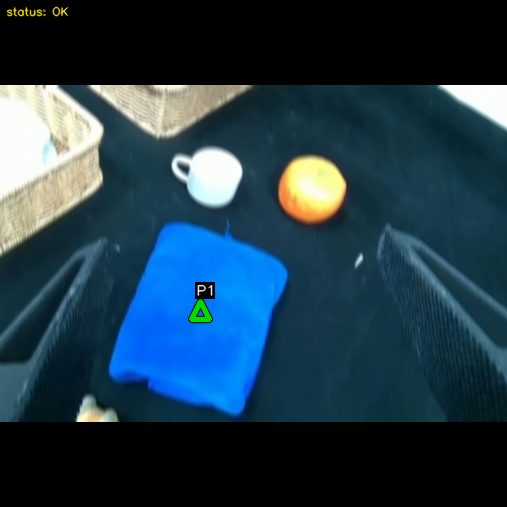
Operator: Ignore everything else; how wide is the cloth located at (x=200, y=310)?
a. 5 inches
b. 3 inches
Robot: a.
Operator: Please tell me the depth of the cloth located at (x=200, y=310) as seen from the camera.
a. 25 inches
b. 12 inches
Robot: b.
